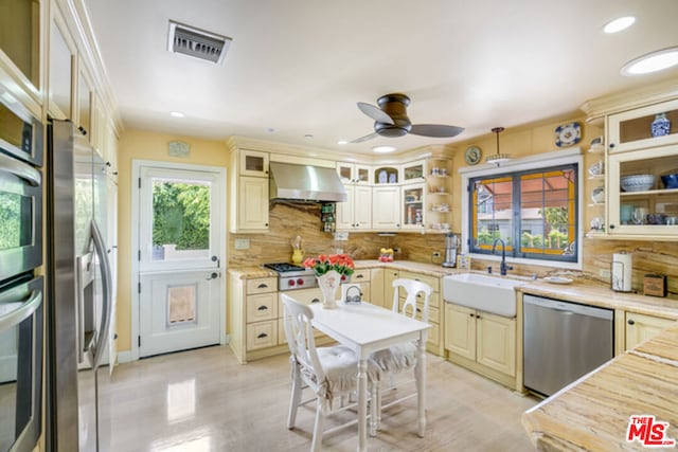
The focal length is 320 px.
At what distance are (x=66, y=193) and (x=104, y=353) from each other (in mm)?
820

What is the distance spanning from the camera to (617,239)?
2725 millimetres

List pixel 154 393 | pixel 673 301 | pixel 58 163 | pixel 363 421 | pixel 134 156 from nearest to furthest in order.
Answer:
1. pixel 58 163
2. pixel 363 421
3. pixel 673 301
4. pixel 154 393
5. pixel 134 156

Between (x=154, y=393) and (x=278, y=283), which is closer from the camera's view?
(x=154, y=393)

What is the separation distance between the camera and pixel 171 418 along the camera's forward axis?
2.45 metres

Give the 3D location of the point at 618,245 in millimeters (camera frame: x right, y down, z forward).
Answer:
(2434, 166, 2781)

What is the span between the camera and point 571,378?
2520mm

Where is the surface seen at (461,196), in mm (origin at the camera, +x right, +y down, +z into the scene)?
(1570, -381, 4094)

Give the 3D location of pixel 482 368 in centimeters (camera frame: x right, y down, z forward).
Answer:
(144, 143, 319)

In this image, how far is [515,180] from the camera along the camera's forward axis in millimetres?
3586

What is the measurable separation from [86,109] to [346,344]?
2.08 metres

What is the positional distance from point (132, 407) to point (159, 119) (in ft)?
8.44

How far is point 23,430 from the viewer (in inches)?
35.7

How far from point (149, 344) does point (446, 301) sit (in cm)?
334

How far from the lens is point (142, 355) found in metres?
3.54

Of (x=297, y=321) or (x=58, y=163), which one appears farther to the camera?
(x=297, y=321)

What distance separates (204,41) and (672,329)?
282 centimetres

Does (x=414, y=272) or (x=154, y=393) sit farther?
(x=414, y=272)

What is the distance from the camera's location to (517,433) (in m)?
2.29

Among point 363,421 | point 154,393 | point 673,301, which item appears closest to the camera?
point 363,421

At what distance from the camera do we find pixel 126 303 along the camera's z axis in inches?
137

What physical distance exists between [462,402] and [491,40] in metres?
2.68

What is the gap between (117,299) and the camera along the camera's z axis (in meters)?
3.43
